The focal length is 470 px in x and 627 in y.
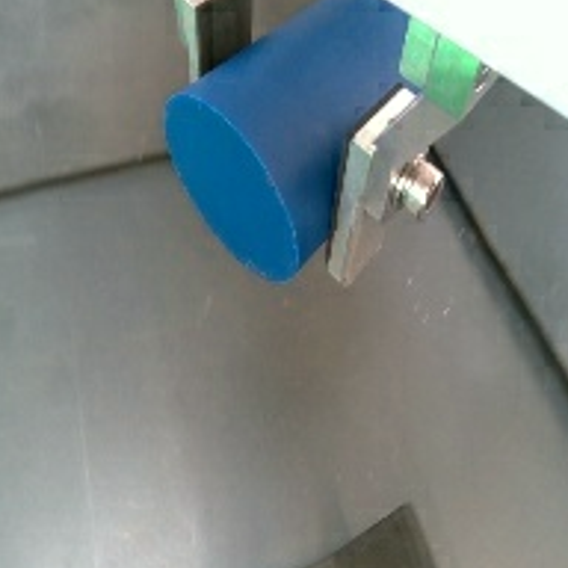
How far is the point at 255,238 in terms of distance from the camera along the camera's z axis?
0.447 feet

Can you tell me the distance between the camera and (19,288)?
254 mm

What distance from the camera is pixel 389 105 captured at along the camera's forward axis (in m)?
0.115

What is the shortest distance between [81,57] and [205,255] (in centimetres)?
12.1

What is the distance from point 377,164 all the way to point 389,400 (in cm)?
16.0

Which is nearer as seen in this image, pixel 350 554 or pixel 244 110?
pixel 244 110

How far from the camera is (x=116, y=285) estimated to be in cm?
26.3

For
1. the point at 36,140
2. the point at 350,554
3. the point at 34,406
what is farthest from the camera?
the point at 36,140

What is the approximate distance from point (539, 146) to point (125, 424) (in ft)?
0.871

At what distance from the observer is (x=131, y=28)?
0.281 metres

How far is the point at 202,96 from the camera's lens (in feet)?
0.405

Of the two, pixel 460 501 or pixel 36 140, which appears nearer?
pixel 460 501

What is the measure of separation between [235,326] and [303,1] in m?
0.173

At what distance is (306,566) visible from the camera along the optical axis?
21.0cm

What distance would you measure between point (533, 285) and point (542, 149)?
0.063 m

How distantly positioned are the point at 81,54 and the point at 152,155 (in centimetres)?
6.2

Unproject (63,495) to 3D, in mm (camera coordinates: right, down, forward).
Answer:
(-103, 75, 210)

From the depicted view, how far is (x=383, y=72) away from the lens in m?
0.141

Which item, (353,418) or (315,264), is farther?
(315,264)

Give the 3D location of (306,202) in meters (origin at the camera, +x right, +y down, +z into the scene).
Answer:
(0.006, -0.016, 0.123)

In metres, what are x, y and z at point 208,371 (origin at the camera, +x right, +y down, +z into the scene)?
(-0.041, 0.035, 0.246)

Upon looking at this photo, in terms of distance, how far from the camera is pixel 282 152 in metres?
0.120

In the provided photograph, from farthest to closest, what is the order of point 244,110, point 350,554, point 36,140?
point 36,140 → point 350,554 → point 244,110
